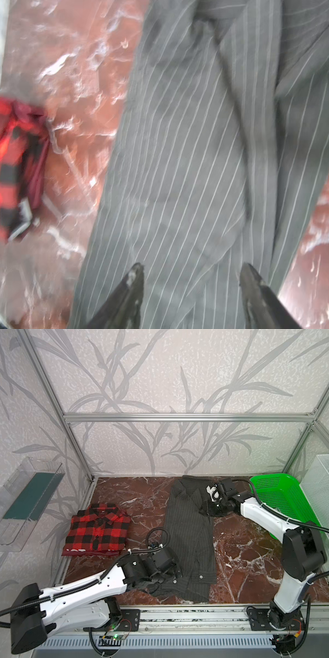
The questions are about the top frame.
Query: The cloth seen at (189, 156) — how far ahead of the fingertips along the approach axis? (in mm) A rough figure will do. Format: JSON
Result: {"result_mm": 116}
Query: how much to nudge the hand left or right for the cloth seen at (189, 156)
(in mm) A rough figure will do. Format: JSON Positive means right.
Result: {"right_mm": 2}
